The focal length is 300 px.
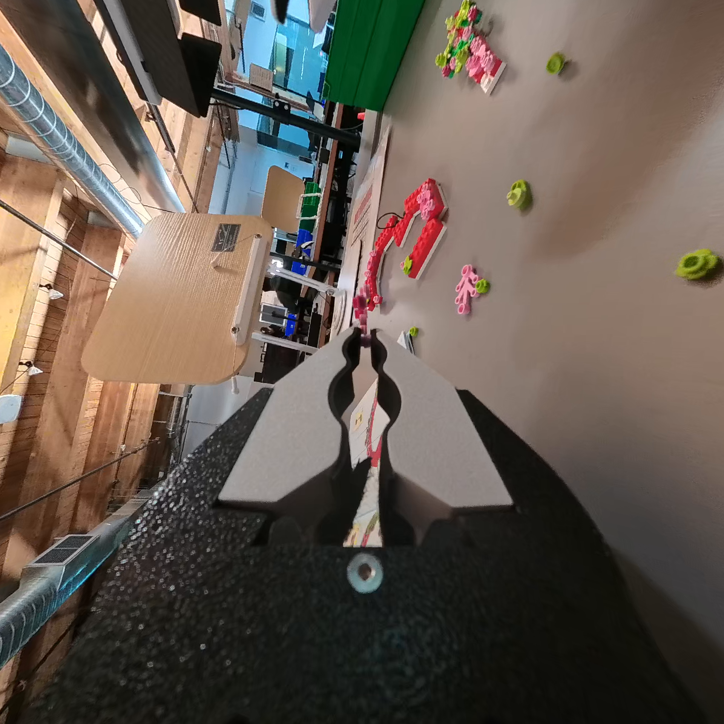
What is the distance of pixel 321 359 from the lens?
110mm

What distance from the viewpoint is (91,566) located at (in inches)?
144.17

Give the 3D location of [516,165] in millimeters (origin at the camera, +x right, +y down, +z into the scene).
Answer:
(82, -105, 162)

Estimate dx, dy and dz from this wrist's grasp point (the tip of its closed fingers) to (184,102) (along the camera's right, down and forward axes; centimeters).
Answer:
(-32.2, -45.7, 40.0)

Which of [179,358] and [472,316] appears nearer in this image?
[472,316]

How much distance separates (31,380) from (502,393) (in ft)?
16.439

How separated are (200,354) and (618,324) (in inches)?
18.69

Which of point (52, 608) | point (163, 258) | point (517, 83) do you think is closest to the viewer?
point (517, 83)

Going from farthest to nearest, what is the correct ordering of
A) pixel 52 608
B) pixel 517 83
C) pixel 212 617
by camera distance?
pixel 52 608 → pixel 517 83 → pixel 212 617

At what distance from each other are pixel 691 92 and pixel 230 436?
0.167 m

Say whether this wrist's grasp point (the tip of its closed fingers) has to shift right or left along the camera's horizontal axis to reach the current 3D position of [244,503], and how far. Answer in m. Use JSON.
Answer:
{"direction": "left", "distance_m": 0.025}

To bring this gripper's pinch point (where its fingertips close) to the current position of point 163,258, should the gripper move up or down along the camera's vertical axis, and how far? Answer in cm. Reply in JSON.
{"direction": "up", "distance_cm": 16.4}

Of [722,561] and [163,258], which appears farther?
[163,258]

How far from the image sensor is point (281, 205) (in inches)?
73.55

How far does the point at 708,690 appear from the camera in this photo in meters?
0.068

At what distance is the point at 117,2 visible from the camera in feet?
1.415

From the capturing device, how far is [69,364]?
12.242ft

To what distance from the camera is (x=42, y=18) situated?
1944 millimetres

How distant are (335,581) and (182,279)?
0.575 m

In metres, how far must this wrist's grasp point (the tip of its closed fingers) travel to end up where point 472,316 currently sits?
0.070

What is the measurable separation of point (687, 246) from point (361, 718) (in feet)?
0.422

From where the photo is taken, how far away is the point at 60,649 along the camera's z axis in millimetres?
4254

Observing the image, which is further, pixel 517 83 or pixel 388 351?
pixel 517 83

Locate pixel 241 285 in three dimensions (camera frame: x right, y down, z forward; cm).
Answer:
(-20.1, -12.7, 50.5)

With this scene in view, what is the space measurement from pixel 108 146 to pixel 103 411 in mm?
3796

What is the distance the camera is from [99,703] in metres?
0.038

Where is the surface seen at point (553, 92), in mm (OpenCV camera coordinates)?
(91, -129, 145)
